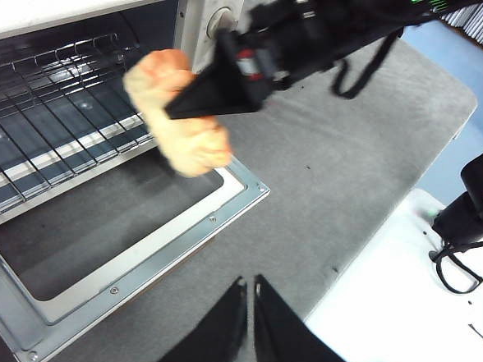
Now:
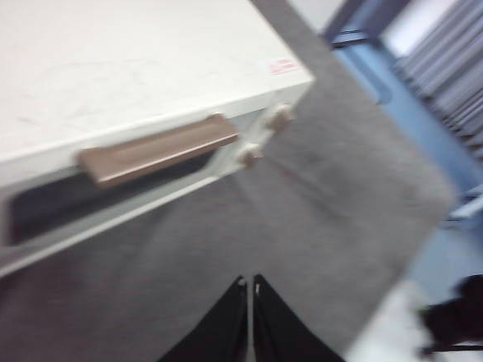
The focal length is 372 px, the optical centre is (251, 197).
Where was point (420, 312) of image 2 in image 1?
[431, 217]
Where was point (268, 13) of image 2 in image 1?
out of view
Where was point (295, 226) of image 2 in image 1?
[285, 150]
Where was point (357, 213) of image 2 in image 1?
[356, 130]
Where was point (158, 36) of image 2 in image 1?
out of view
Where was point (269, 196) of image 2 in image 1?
[255, 125]
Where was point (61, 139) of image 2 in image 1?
out of view
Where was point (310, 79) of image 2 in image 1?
out of view
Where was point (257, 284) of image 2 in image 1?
on the gripper
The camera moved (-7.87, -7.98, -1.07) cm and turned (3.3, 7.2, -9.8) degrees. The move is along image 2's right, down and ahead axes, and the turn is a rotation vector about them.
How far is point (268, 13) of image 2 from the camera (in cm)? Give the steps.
In image 1: out of view, so can't triangulate
Depth by eye ~ 91.3 cm
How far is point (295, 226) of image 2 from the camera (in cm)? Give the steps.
In image 1: (285, 150)
Lens distortion: small
Without the rotation = (285, 150) rotated by (-3.3, -7.2, 9.8) degrees = (244, 174)
Parallax in y = 174 - 226 = -52 px
Pixels from centre = 174 - 197 = -23 px
Depth = (focal length * move down - pixels from centre * move ahead) / parallax = (372 * (-7.98) - (-23) * (-1.07)) / (-52) = (-2968.56 - 24.61) / (-52) = -2993.17 / (-52) = 57.6 cm
